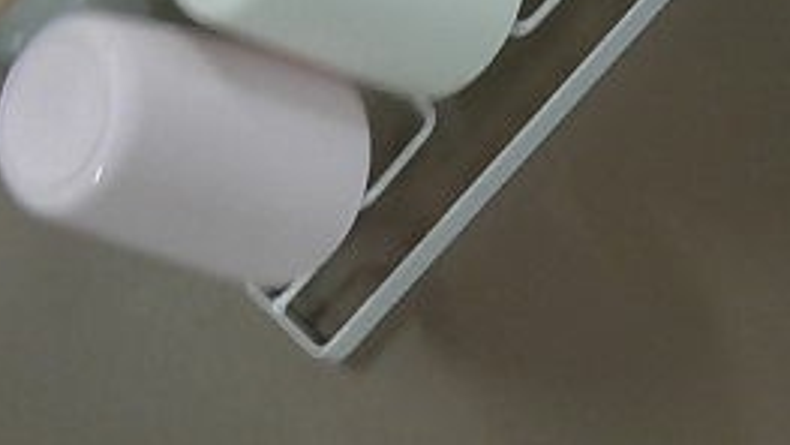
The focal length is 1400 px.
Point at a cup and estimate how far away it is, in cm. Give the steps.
Pixel: (199, 151)
Edges: (4, 86), (360, 205)
Apparent size = √((360 - 4)² + (205 - 86)²) = 375 px
Actual size ≈ 10.0 cm
Distance from the camera = focal length × actual size / apparent size = 1400 × 10.0 / 375 = 37.3 cm
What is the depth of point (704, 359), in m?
0.46
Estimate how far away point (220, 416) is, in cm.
52.4
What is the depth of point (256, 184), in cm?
37.9
